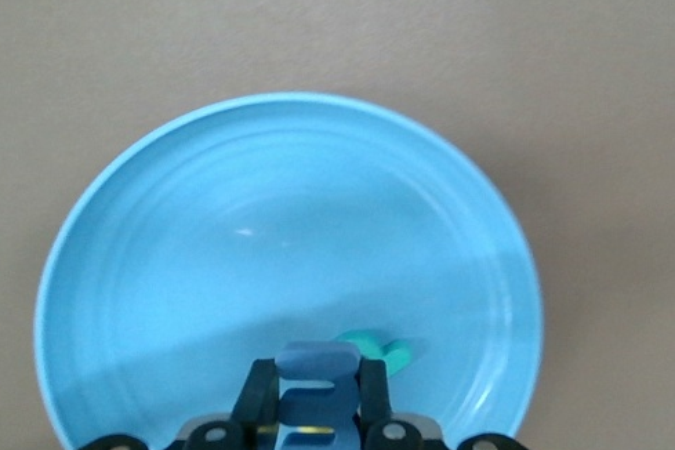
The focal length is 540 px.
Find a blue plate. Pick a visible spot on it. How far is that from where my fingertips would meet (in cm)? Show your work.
Where the fingertips would meet: at (317, 390), depth ≈ 16.4 cm
Blue plate: at (265, 222), depth ≈ 22.5 cm
Forward = object depth - fingertip depth = 22.5 - 16.4 = 6.1 cm
Right of the fingertips ≈ -2.5 cm
Down from the fingertips ≈ -4.8 cm
Straight-line distance = sqrt(forward^2 + right^2 + down^2) = sqrt(6.1^2 + (-2.5)^2 + (-4.8)^2) = 8.2 cm
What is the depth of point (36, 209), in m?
0.22
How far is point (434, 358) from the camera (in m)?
0.23
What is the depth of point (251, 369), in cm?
15.3
